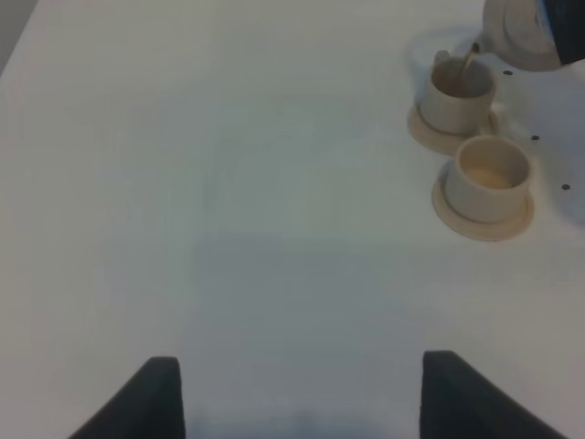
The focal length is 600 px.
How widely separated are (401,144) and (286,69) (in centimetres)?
13.3

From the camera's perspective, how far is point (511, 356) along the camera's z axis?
1.272 feet

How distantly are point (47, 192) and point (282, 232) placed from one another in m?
0.189

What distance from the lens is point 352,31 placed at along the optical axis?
22.80 inches

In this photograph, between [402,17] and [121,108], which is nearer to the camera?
[121,108]

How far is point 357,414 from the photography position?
0.367m

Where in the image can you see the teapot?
[520,24]

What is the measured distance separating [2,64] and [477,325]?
576mm

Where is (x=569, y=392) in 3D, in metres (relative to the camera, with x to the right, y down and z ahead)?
(0.169, 0.105, 0.374)

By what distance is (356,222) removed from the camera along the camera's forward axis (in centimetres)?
45.0

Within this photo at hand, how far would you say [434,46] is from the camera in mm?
564

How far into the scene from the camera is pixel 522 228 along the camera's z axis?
44.3cm

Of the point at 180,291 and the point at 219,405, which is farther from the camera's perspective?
the point at 180,291

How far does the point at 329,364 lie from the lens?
0.386m

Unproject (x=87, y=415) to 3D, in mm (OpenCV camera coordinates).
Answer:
(-126, 120, 370)

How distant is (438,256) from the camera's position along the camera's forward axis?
0.431 meters

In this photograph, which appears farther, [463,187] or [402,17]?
[402,17]

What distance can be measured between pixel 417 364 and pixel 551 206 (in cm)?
16.8
